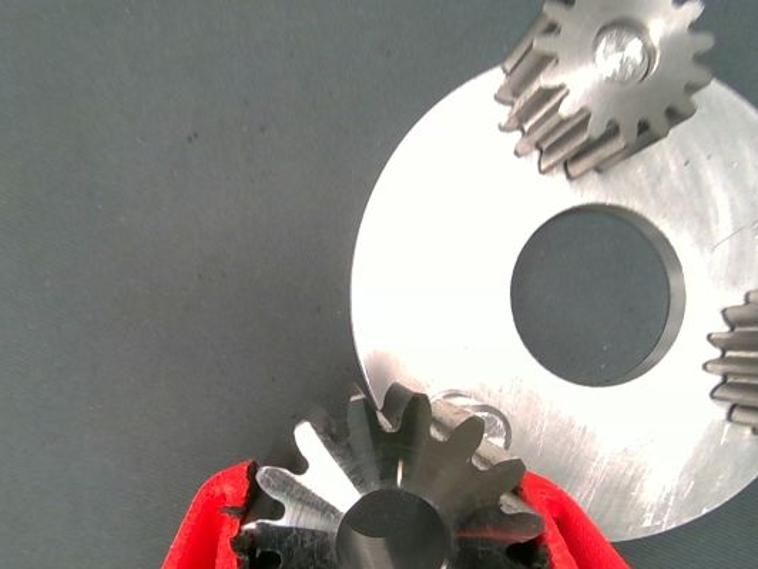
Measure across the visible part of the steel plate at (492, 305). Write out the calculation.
Physical size ≈ 11.0 cm
Opposite edges: (351, 305), (737, 305)
Apparent size = 737 - 351 = 386 px
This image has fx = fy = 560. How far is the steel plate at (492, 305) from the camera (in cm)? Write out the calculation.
Depth = focal length × physical size / apparent size = 560 × 11.0 / 386 = 16.0 cm
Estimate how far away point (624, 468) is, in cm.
15.7
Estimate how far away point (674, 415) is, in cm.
15.7
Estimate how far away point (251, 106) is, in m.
0.157
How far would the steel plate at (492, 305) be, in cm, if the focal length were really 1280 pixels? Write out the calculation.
Depth = focal length × physical size / apparent size = 1280 × 11.0 / 386 = 36.5 cm
